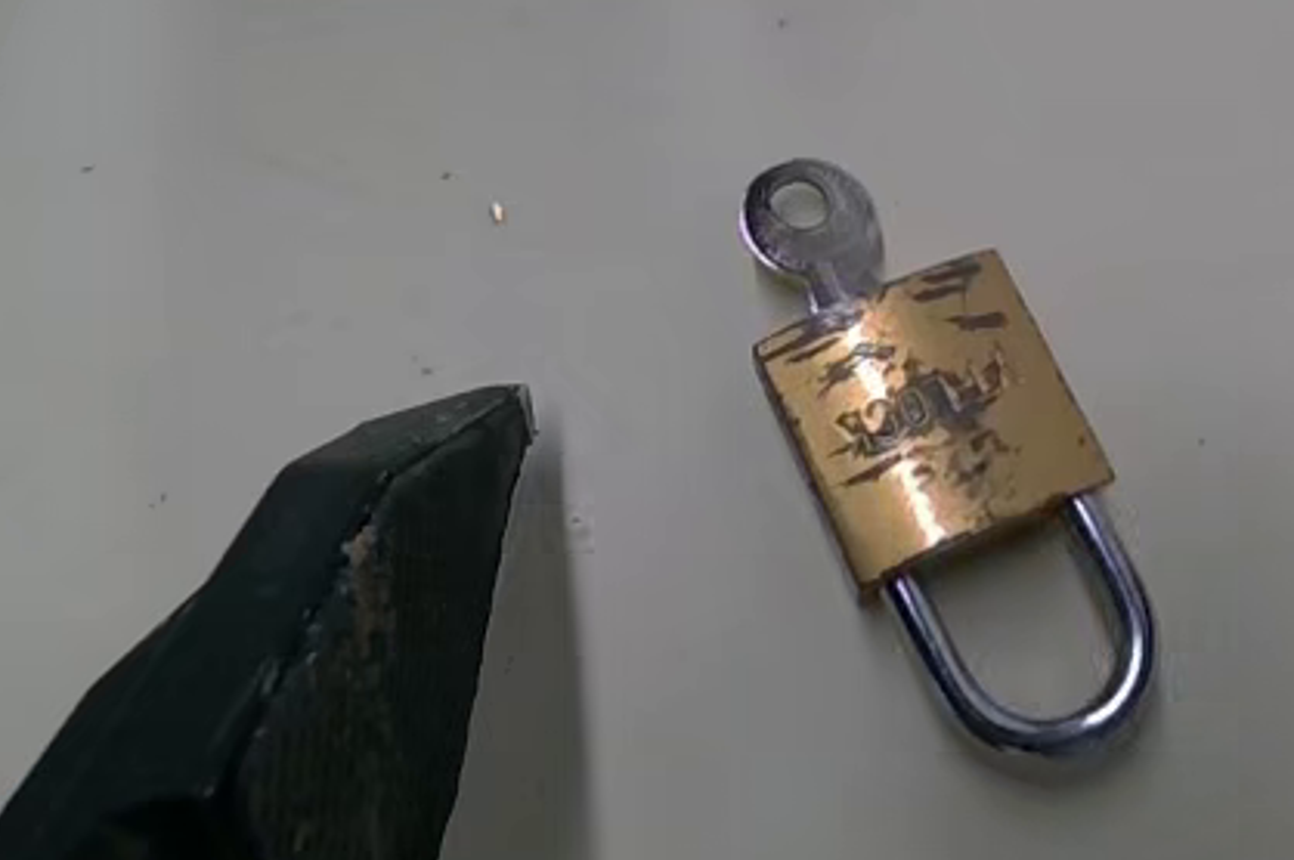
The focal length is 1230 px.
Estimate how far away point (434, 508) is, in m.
0.081
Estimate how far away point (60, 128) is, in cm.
12.4
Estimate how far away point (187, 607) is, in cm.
6.6
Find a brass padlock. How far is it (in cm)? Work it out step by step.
Location: (927, 412)
Edges: (814, 162), (1088, 751)
Apparent size = sqrt((1088 - 814)^2 + (751 - 162)^2) = 650 px
Physical size ≈ 5.7 cm
Distance from the camera = focal length * physical size / apparent size = 1230 * 5.7 / 650 = 10.8 cm
